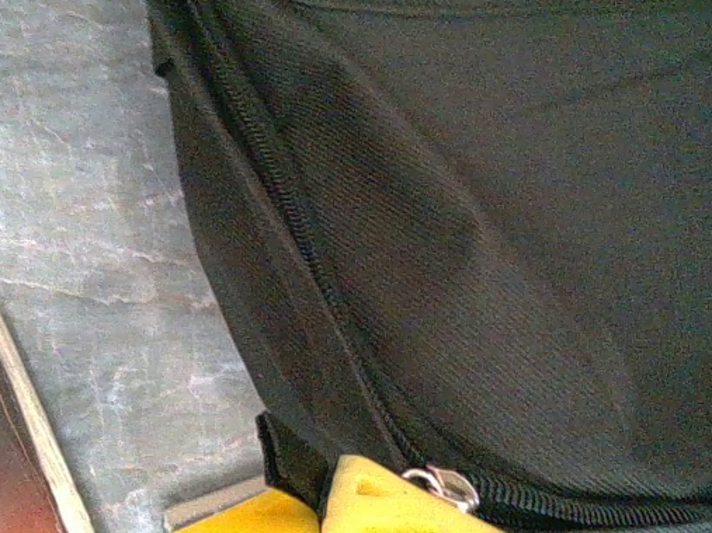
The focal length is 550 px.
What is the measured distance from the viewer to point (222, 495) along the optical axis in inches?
9.97

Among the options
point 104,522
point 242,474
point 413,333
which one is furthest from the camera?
point 242,474

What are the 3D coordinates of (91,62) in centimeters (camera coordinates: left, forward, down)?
(12.0, 24.6, -9.3)

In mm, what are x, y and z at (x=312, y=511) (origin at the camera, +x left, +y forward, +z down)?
(6, 74, 34)

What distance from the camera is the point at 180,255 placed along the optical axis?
0.845 feet

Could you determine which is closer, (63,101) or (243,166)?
(243,166)

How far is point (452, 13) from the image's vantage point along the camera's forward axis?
0.736 ft

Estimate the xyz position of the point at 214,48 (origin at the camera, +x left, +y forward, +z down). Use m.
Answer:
(0.042, 0.164, -0.065)

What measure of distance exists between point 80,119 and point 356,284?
0.535 feet

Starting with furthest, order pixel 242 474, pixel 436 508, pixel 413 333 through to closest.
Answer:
1. pixel 242 474
2. pixel 413 333
3. pixel 436 508

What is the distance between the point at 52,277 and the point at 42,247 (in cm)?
1.4

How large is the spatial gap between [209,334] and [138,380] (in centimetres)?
3.9

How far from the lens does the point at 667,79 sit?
0.260 metres

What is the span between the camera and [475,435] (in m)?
0.153

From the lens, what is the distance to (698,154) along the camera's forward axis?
251mm

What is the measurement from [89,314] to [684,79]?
0.288 metres

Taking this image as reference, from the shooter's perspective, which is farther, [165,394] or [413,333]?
[165,394]

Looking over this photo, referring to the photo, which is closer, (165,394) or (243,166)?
(243,166)

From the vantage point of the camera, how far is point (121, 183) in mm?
248

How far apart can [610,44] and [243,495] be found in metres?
0.265

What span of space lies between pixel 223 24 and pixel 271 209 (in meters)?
0.058

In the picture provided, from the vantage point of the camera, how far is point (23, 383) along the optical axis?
20.8 cm

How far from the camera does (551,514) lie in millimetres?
149
